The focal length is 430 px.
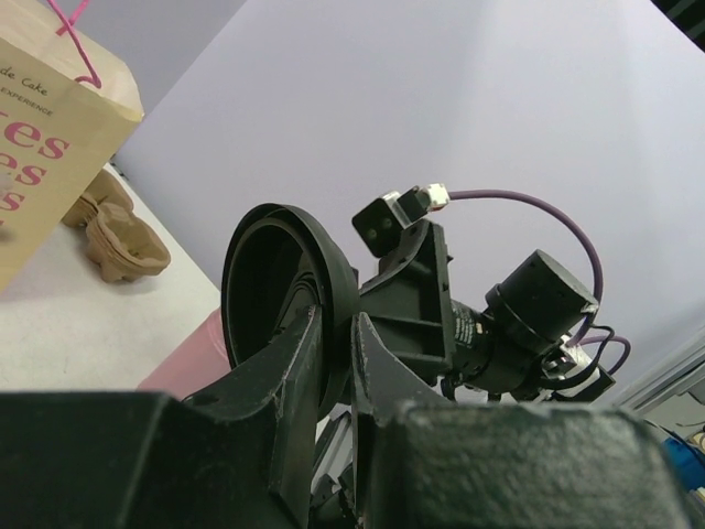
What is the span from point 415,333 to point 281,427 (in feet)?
0.610

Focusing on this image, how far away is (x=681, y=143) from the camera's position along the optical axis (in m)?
0.735

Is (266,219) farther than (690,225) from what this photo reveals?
No

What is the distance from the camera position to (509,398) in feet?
1.124

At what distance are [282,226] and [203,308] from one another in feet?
2.113

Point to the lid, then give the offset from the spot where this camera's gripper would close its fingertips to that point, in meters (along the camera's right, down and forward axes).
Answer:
(281, 287), offset (-0.027, -0.009, 0.052)

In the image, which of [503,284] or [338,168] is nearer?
[503,284]

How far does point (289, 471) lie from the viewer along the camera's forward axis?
3.16 inches

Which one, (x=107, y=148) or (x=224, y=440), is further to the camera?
(x=107, y=148)

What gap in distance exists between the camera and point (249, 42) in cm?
85.5

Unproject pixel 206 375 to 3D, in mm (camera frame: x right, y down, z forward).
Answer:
(-158, 116, 473)

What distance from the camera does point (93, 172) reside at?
399 millimetres

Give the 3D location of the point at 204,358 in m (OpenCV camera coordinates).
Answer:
(-0.160, 0.098, 0.474)

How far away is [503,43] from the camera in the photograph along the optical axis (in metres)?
0.770

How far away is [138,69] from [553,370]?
84.7 cm

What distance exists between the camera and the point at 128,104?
380 millimetres

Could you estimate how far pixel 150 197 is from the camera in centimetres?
93.4

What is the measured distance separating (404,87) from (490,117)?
0.551ft
